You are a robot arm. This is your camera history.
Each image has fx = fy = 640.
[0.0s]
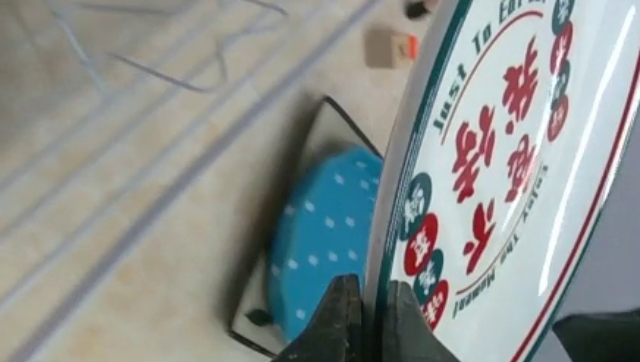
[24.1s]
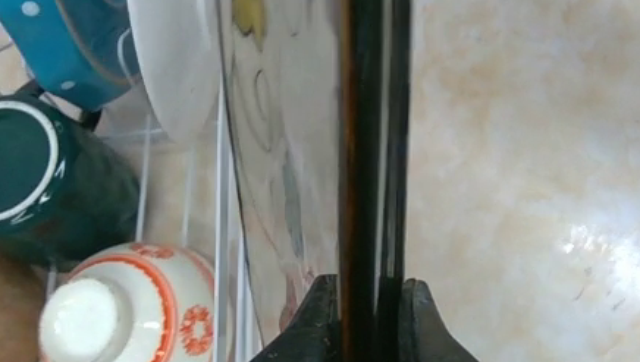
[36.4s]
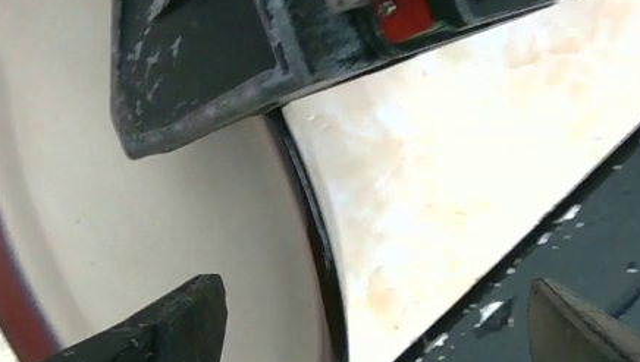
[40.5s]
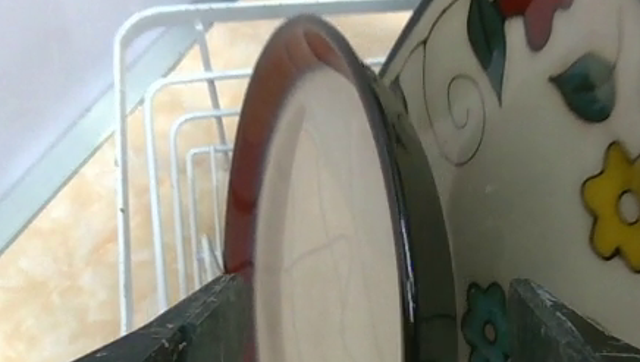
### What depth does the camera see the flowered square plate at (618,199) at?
16.1 cm

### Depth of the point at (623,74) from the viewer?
15.7 cm

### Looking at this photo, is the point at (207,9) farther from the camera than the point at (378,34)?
nope

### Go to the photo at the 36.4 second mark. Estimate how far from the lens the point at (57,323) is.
24.2 cm

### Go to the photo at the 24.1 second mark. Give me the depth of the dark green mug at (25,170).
34.8 cm

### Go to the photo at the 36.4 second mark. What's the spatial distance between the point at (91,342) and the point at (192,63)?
5.2 cm

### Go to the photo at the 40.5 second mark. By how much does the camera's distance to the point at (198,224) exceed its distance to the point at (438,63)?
11.3 cm

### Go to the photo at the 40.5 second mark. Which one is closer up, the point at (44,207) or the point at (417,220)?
the point at (417,220)

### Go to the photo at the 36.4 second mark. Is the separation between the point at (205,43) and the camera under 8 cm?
nope

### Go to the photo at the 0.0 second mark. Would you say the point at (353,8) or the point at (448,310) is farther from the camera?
the point at (353,8)

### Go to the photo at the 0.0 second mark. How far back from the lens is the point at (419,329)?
10.6 cm

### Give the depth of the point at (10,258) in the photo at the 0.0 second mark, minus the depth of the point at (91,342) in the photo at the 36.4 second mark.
24.3 cm

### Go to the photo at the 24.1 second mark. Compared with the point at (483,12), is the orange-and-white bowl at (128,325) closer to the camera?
yep

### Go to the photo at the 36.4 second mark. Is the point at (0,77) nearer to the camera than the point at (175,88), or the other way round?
the point at (175,88)

